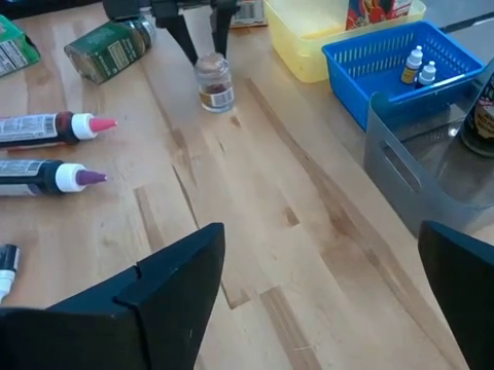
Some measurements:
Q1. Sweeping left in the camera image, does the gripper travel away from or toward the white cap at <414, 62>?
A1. away from

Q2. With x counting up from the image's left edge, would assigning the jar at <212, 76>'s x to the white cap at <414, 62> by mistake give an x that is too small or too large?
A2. too small

